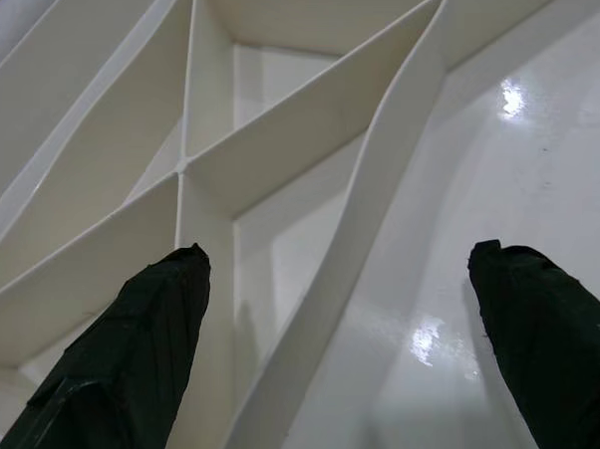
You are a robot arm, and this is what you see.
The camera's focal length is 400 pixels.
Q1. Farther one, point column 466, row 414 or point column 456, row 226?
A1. Point column 456, row 226

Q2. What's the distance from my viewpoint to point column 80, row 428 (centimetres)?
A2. 5.7 cm

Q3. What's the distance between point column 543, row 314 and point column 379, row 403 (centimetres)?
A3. 5.9 cm

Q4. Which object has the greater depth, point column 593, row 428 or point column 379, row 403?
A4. Point column 379, row 403

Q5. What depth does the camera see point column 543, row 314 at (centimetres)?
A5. 7.1 cm

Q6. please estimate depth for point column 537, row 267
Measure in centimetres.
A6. 8.0 cm

